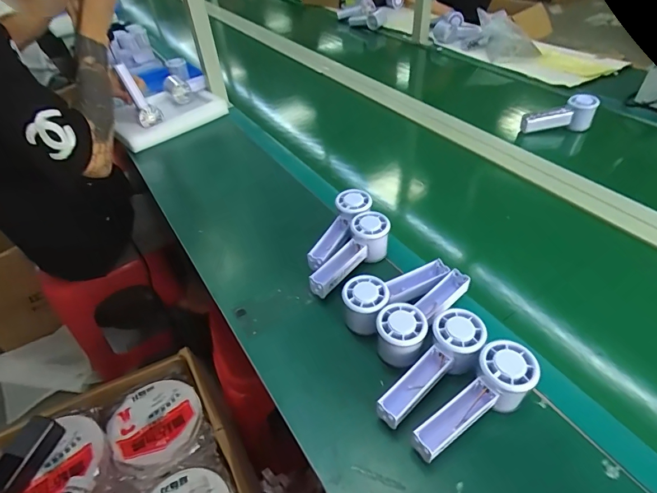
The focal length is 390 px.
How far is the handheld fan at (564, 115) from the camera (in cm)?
85.7
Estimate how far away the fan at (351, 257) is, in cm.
57.0
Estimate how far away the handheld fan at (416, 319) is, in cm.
49.5
